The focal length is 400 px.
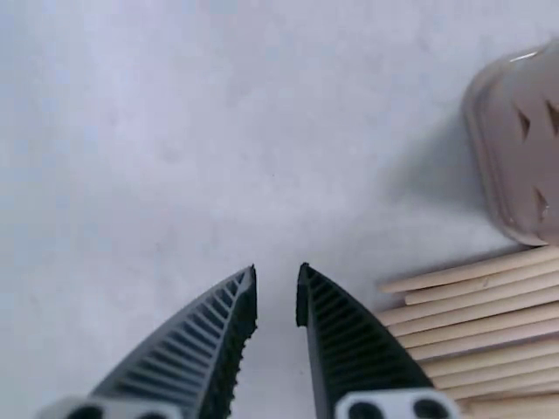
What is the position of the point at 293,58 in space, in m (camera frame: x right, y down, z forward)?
(0.009, -0.055, 0.150)

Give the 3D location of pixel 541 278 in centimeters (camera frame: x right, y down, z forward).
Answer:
(10.5, 2.9, 15.4)

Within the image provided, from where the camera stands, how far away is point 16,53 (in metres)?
0.159

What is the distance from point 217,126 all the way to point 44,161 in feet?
0.243

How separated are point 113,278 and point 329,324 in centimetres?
10.5

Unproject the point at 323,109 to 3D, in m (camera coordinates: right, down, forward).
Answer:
(0.020, -0.037, 0.152)

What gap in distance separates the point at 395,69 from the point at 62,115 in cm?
13.2

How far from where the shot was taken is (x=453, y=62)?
0.480ft

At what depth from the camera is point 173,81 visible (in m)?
0.156

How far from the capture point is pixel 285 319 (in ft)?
0.545

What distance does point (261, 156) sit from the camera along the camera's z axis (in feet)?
0.514

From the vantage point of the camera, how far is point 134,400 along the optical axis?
0.265 ft

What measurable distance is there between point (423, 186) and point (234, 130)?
0.251 ft

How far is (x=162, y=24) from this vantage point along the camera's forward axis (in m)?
0.153

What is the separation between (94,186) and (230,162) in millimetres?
57

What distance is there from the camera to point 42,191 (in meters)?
0.167

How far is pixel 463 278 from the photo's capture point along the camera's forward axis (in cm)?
15.6

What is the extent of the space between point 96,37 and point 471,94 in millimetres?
144

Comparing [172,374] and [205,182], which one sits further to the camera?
[205,182]

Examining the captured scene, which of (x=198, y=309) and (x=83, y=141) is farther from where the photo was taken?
(x=83, y=141)
